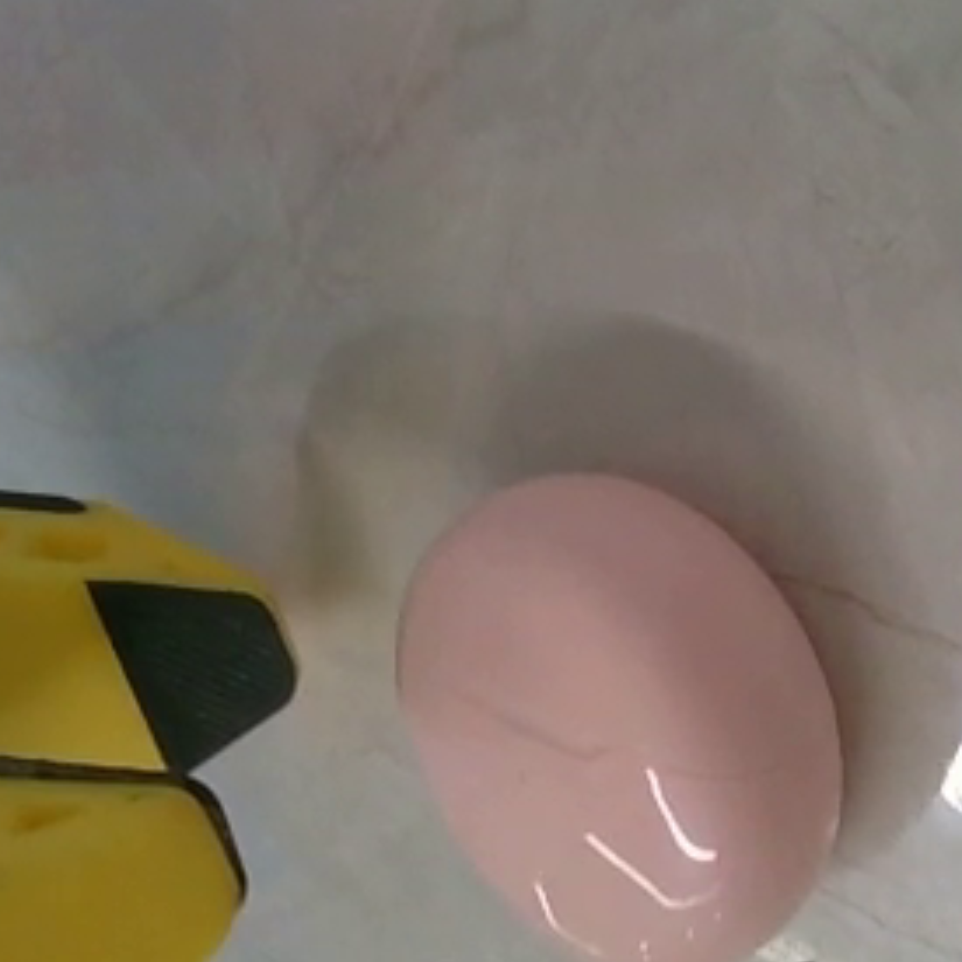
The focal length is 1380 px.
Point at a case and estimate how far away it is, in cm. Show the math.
Pixel: (624, 718)
Edge pixels: (516, 488), (735, 961)
Span in pixels = sqrt((735 - 516)^2 + (961 - 488)^2) = 521 px
True span: about 4.6 cm
Depth = focal length * true span / span in pixels = 1380 * 4.6 / 521 = 12.2 cm
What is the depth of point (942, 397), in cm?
10.9
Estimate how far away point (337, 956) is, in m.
0.214
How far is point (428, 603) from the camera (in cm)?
13.2
